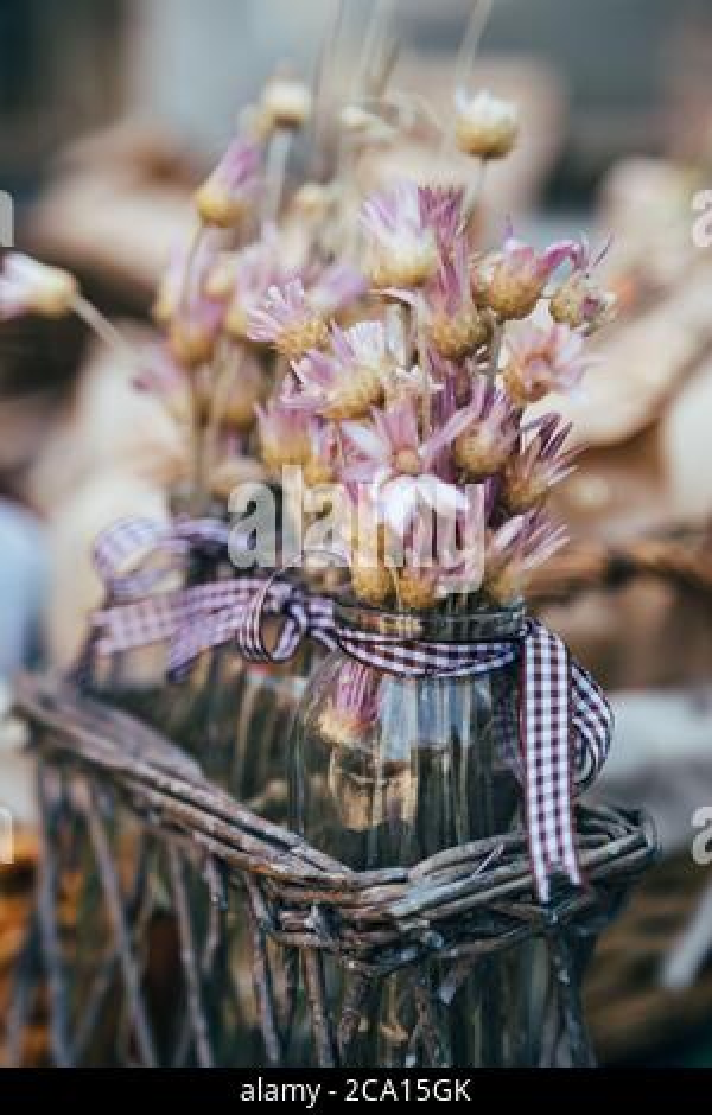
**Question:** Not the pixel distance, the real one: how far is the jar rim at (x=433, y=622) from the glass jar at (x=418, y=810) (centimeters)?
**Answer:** Around 5.2cm.

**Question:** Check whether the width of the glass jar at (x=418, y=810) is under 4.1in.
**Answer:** Yep.

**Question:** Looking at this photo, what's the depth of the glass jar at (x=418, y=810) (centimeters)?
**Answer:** Maybe 68.8cm.

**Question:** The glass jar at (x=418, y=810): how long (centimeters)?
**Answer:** Around 12.2cm long.

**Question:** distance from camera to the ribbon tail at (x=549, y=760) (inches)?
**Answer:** It's roughly 26.5in from the lens.

